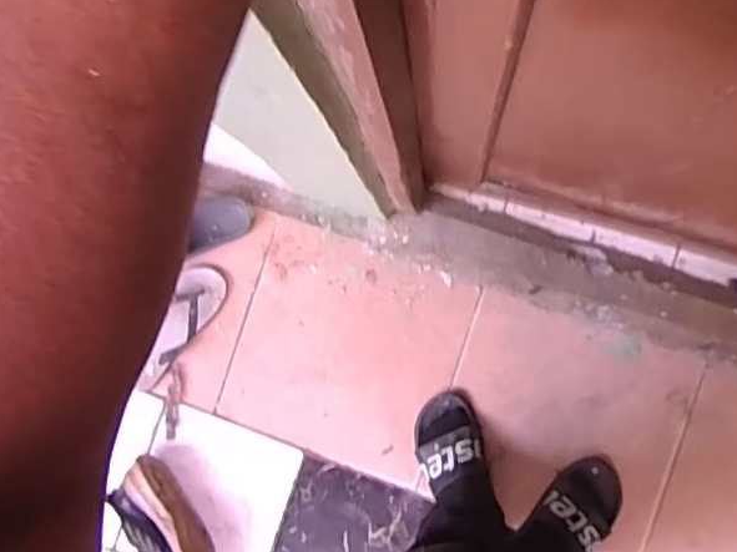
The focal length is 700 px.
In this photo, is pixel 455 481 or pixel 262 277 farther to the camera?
pixel 262 277

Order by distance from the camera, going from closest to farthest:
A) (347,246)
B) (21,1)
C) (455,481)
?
(21,1), (455,481), (347,246)

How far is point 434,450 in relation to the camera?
4.164 feet

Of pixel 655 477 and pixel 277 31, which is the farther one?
pixel 655 477

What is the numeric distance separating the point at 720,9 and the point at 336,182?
755 mm

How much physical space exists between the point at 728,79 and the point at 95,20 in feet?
4.679

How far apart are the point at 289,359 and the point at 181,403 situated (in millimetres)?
237

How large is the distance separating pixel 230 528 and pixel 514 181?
0.863 meters

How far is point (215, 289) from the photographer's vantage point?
1.343 meters

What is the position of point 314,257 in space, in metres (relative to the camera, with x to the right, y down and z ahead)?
(-0.104, -0.036, 1.340)

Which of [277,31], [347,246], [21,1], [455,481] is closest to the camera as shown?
[21,1]

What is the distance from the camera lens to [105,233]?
13.1 centimetres

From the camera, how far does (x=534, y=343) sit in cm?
128.2

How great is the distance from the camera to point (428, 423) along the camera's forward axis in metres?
1.294

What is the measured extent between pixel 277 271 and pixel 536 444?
58.9 cm

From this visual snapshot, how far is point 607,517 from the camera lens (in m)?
1.242

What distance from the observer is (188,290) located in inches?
52.01

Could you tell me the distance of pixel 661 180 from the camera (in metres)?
1.393

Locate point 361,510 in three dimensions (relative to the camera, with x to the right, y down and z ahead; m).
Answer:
(-0.015, 0.446, 1.332)

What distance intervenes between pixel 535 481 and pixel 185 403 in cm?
68.8

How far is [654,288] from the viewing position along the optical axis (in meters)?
1.221

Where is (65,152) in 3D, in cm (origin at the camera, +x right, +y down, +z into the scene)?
(-5.1, -2.1, 11.7)

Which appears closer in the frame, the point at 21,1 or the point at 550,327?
the point at 21,1
